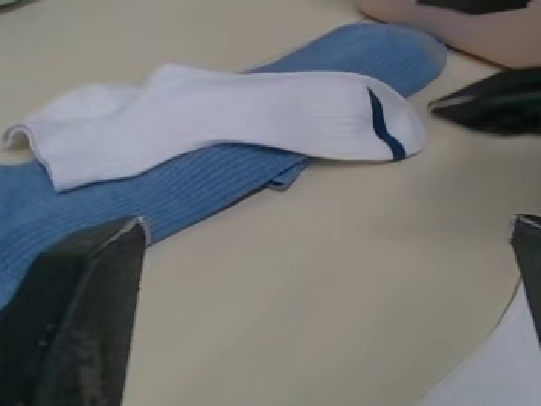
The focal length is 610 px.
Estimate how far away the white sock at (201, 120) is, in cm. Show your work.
True size ~ 21.0 cm
Opposite edges: (5, 138), (405, 102)
Size in the image = sqrt((405 - 5)**2 + (138 - 102)**2) = 402 px
Distance = focal length * true size / size in the image = 610 * 21.0 / 402 = 31.9 cm
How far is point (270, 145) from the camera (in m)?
0.290
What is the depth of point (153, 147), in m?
0.284
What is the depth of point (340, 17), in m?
0.452
